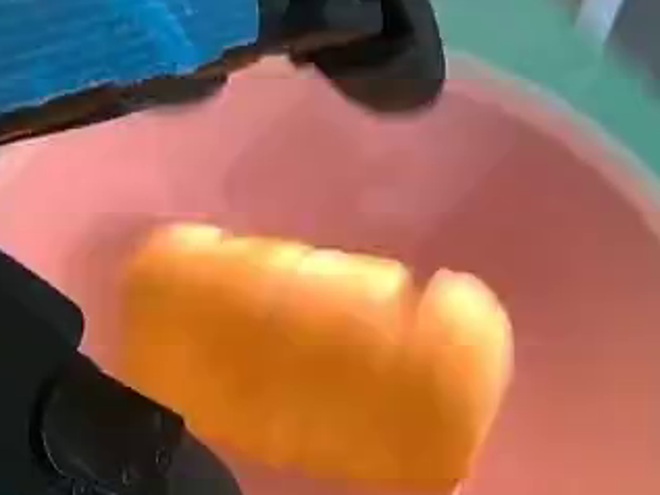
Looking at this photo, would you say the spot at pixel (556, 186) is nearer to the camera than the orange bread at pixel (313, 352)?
No
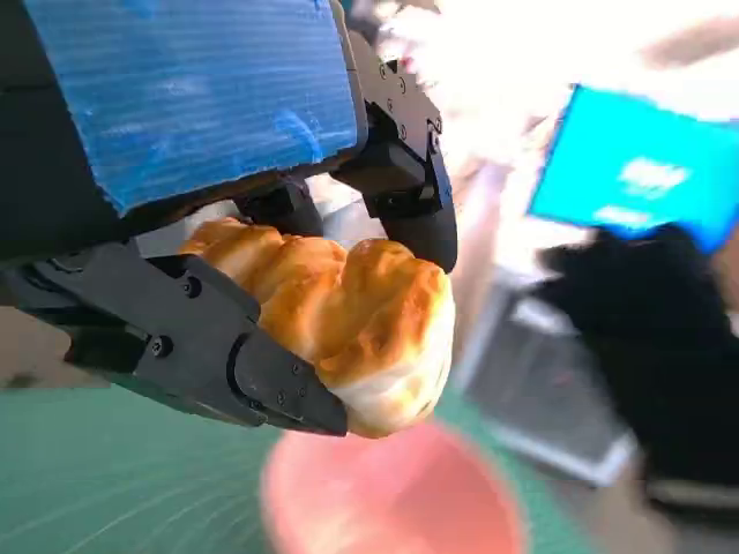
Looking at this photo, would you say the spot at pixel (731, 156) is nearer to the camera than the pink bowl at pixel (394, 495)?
No
